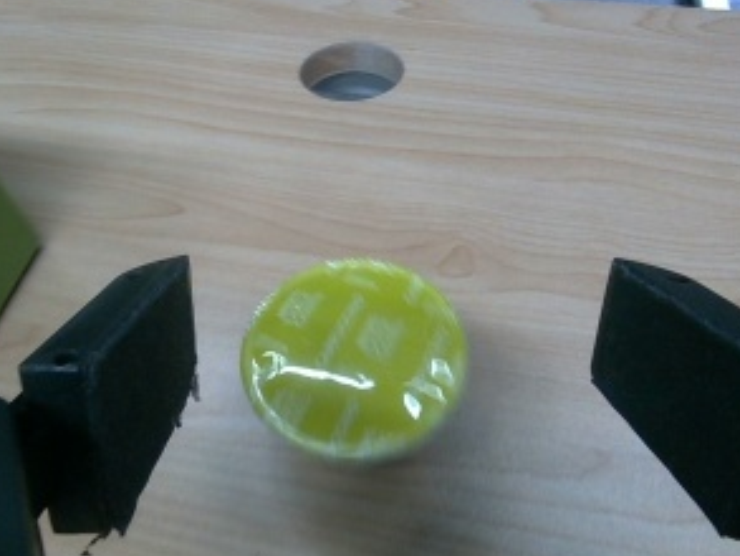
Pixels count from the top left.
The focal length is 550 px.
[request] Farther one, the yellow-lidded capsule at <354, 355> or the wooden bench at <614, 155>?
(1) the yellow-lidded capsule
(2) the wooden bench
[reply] (2)
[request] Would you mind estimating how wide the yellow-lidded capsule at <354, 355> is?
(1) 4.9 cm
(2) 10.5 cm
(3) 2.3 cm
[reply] (1)
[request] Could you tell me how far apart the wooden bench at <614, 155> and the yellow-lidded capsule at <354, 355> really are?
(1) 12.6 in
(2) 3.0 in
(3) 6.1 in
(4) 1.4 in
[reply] (3)
